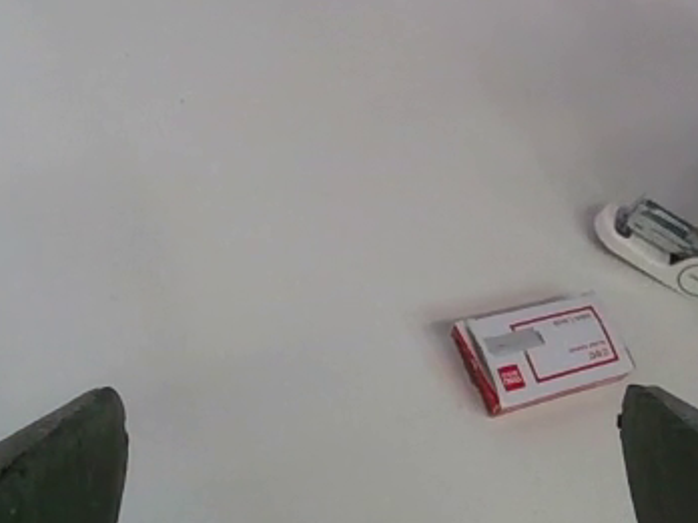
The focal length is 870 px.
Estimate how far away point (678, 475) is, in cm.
12.2
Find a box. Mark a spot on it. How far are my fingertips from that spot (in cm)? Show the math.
Where the fingertips would meet: at (373, 410), depth ≈ 14.9 cm
Box: at (540, 351), depth ≈ 34.5 cm
Forward = object depth - fingertip depth = 34.5 - 14.9 = 19.6 cm
Right of the fingertips ≈ 6.3 cm
Down from the fingertips ≈ -0.1 cm
Distance = √(forward² + right² + down²) = √(19.6² + 6.3² + (-0.1)²) = 20.6 cm
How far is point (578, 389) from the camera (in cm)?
34.9
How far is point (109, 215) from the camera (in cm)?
33.6
